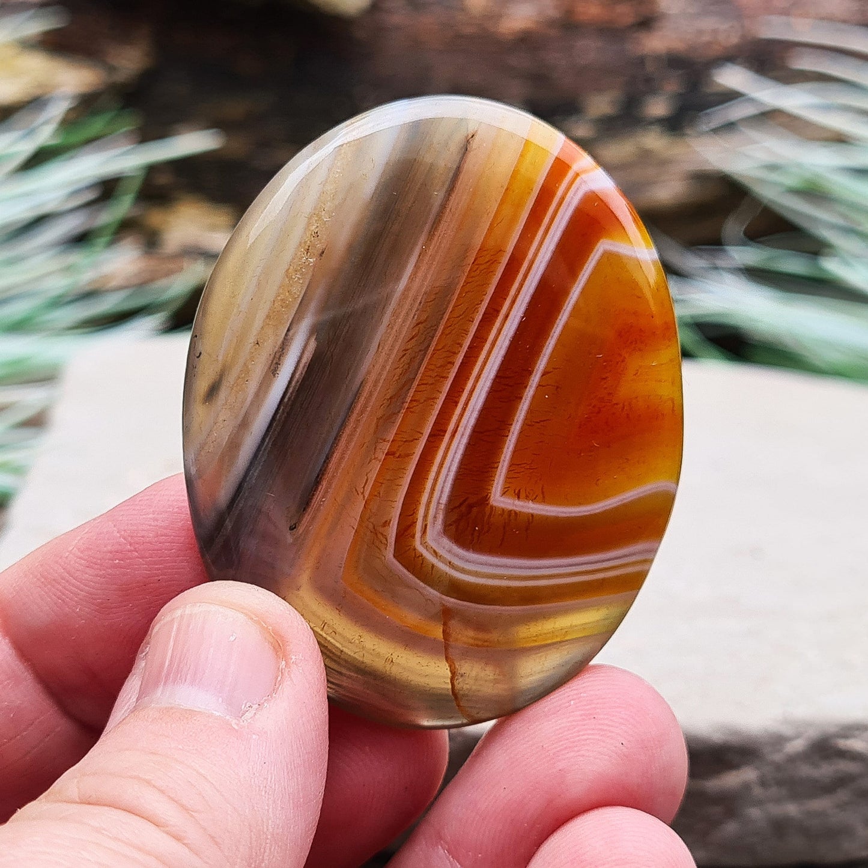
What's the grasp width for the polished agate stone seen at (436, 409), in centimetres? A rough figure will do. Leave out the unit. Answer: 5
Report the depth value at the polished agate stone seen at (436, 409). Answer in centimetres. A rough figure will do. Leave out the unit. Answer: 13
